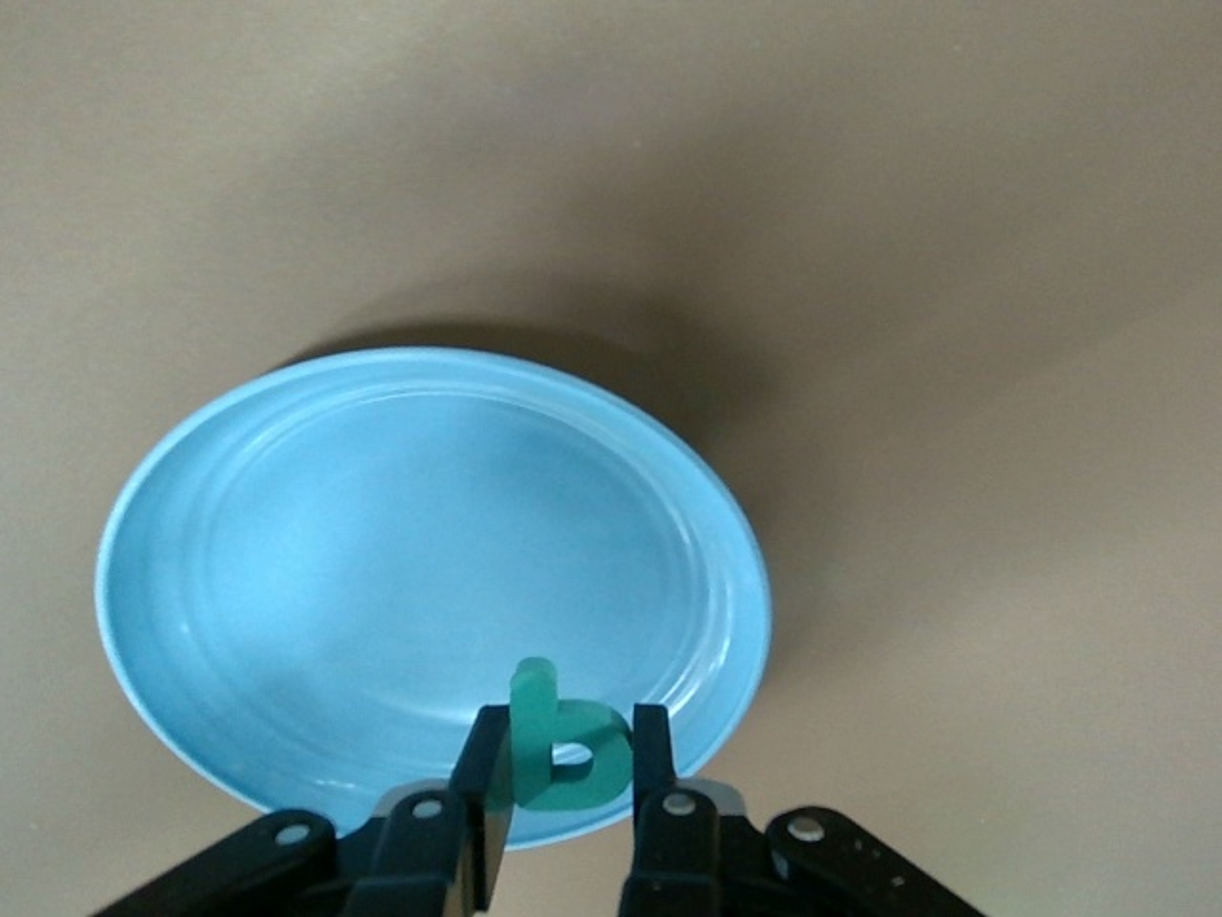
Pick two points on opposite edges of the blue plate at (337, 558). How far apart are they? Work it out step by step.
Actual span ~ 18.6 cm
Edge pixels: (101, 633), (747, 525)
Span in the image = sqrt((747 - 101)**2 + (633 - 525)**2) = 655 px
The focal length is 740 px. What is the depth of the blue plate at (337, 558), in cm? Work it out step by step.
Depth = focal length * actual span / span in the image = 740 * 18.6 / 655 = 21.0 cm
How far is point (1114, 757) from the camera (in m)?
0.310
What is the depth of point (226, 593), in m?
0.229
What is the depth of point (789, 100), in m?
0.179
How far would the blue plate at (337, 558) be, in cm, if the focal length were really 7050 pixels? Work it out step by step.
Depth = focal length * actual span / span in the image = 7050 * 18.6 / 655 = 200.2 cm
